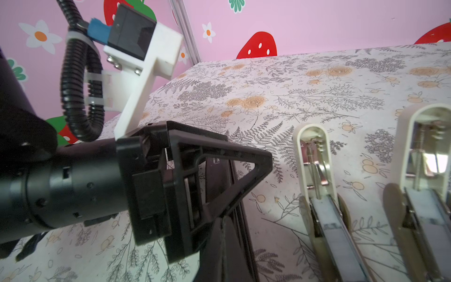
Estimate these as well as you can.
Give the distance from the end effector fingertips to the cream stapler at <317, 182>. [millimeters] 84 mm.
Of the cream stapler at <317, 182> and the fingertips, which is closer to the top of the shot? The cream stapler at <317, 182>.
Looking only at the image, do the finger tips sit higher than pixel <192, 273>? Yes.
